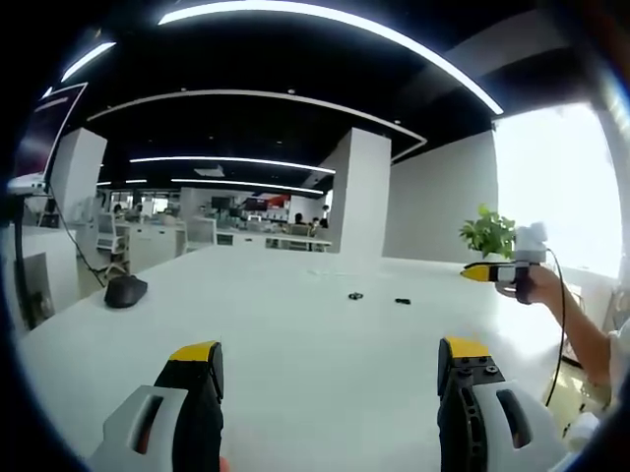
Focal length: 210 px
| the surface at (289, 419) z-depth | 0.1 metres |
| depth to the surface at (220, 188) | 4.7 metres |
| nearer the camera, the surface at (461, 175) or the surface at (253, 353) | the surface at (253, 353) |
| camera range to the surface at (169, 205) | 4.4 metres |
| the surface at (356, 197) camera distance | 3.1 metres |
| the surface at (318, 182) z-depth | 5.1 metres |
